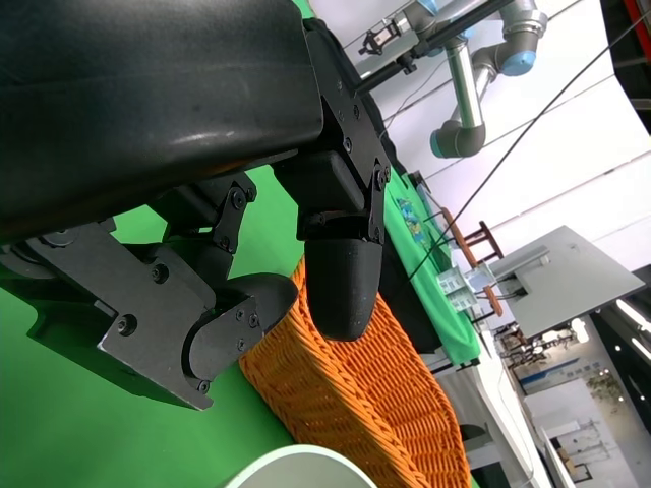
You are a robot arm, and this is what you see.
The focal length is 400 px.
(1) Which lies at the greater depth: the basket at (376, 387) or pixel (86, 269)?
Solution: basket at (376, 387)
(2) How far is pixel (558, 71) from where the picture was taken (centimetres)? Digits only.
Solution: 165.1
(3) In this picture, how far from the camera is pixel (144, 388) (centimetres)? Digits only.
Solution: 8.9
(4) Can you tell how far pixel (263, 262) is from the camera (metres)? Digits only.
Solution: 0.435
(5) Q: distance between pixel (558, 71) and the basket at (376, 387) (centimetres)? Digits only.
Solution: 174.5
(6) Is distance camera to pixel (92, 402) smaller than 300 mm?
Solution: Yes
